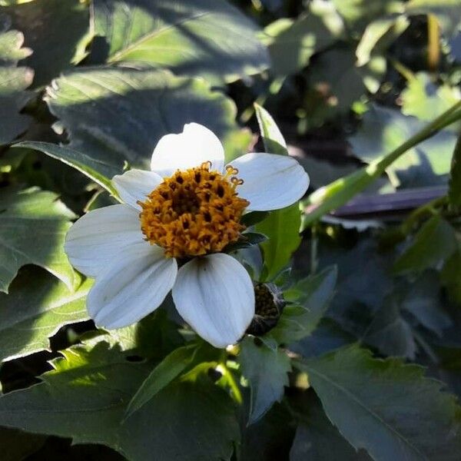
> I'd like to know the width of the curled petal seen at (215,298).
0.011 m
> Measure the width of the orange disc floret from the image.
0.015 m
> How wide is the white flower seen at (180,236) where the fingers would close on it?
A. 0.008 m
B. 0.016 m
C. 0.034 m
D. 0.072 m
C
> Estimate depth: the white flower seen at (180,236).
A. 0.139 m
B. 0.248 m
A
